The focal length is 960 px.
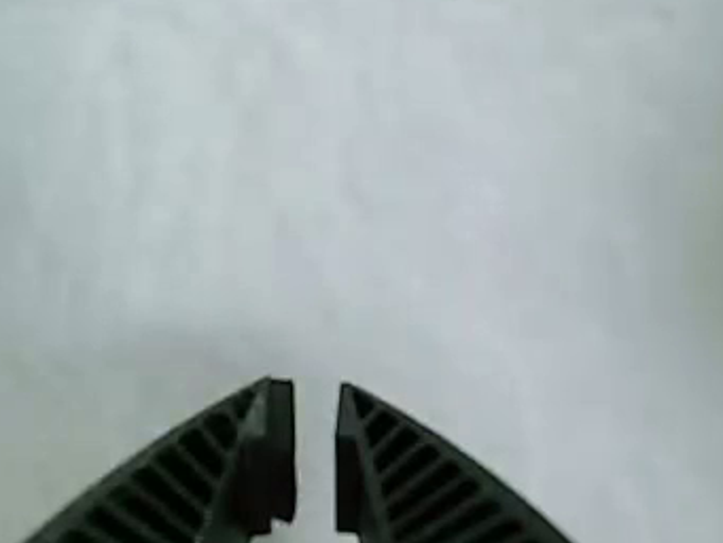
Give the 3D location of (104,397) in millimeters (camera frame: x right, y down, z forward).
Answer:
(-42, 21, 155)

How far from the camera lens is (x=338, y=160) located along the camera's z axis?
0.517ft

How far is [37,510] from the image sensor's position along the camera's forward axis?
0.505 ft

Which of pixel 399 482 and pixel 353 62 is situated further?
pixel 353 62

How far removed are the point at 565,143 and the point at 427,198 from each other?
24 millimetres

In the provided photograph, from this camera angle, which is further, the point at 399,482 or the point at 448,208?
the point at 448,208

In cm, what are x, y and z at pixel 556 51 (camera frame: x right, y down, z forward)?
(3.2, -3.6, 15.6)

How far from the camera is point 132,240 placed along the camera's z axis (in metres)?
0.159

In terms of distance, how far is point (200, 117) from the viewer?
16.2cm

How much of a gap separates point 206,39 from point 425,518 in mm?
95

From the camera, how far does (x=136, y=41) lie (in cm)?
16.6

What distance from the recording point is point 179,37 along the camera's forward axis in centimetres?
16.5

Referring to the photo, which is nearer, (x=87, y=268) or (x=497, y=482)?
(x=497, y=482)

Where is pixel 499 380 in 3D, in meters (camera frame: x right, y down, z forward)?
(0.021, 0.017, 0.148)

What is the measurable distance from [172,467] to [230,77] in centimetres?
7.4

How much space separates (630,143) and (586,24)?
2.1cm

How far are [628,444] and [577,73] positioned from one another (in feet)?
0.194

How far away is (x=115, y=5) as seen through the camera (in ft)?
0.549

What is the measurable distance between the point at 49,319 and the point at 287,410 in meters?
0.052

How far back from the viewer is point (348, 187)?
0.513ft

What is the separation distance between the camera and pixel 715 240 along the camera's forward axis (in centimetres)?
14.8
